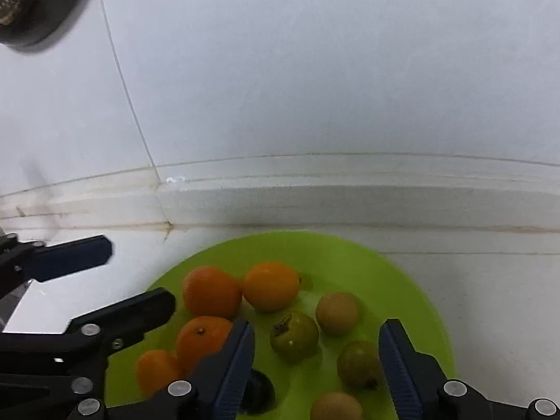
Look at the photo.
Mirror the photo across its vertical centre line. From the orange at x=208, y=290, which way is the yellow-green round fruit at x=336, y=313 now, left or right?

Left

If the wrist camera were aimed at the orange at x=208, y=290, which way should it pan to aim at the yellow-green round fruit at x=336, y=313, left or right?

Right

